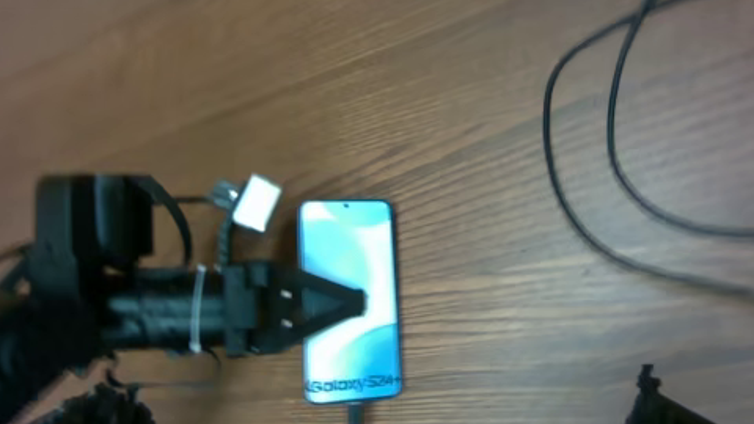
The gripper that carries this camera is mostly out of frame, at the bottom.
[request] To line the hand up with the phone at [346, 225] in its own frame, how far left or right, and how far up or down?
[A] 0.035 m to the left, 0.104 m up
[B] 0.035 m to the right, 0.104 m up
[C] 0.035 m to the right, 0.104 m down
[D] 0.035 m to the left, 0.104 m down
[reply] D
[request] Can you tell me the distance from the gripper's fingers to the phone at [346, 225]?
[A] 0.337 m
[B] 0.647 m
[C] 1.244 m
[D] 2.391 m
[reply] A
